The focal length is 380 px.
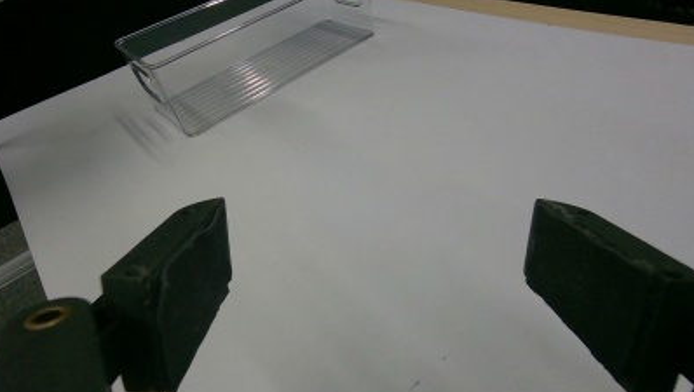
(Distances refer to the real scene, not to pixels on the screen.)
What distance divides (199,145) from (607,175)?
31.7 cm

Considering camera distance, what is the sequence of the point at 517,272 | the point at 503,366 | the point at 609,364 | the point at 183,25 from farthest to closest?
1. the point at 183,25
2. the point at 517,272
3. the point at 503,366
4. the point at 609,364

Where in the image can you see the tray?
(238,60)

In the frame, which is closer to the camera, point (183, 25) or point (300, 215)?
point (300, 215)

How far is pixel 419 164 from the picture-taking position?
276 mm

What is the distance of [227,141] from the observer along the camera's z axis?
336mm

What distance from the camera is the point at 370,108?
0.337m

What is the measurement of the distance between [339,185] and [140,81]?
0.239 meters

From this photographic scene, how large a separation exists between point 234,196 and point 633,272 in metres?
0.257

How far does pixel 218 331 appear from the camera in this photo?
208mm

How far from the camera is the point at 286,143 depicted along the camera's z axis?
0.321 m

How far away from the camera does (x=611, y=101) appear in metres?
0.292

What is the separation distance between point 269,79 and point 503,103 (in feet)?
0.778

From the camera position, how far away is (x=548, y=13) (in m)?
0.464

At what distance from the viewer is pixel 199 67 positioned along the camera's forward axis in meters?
0.344

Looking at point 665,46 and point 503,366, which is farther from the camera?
point 665,46

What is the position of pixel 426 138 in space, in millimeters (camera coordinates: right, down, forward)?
(62, -45, 297)

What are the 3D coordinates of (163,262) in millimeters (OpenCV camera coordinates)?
(-32, 12, 66)
